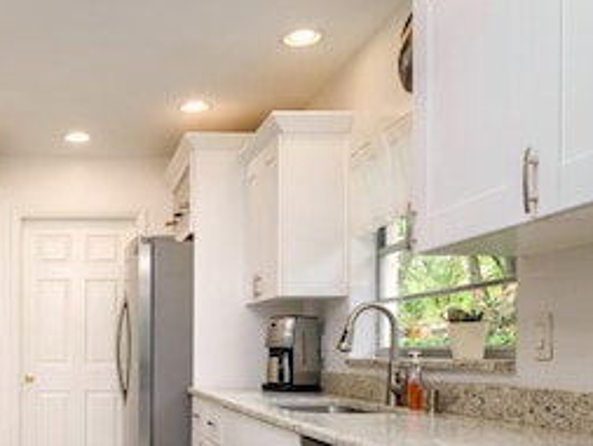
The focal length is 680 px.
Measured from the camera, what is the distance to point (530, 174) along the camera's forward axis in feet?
5.24

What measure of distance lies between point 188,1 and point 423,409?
5.91 feet

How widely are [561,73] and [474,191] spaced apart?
1.15 ft

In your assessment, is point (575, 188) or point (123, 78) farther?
point (123, 78)

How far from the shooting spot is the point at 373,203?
10.4 ft

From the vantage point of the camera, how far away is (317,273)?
11.1ft

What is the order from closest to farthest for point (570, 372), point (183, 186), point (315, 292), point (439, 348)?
point (570, 372) → point (439, 348) → point (315, 292) → point (183, 186)

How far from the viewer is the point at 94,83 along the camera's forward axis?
3510mm

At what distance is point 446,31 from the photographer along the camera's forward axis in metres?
1.97

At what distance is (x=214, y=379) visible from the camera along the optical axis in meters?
3.78

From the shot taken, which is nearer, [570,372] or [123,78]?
[570,372]

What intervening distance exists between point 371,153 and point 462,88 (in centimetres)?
133

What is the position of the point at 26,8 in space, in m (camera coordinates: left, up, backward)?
(1.10, 0.88, -2.71)

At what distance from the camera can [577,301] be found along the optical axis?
6.35 ft

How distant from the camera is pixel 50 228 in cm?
467

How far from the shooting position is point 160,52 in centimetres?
326

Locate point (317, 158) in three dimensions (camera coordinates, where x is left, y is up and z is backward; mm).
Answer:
(-72, 295, -3446)

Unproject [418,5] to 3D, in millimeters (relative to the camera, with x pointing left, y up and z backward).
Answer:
(-309, 591, -2132)

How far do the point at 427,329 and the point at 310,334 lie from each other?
80 centimetres

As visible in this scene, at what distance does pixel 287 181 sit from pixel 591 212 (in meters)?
1.99

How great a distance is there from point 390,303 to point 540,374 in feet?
3.91

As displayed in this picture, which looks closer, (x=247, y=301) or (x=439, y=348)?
(x=439, y=348)

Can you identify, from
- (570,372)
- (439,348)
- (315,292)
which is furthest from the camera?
(315,292)
